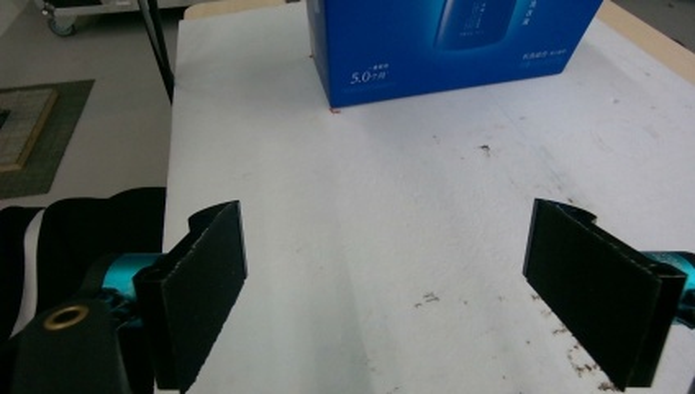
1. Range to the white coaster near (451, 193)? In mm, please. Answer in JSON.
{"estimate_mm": null}
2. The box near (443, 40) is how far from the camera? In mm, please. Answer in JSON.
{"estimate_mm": 297}
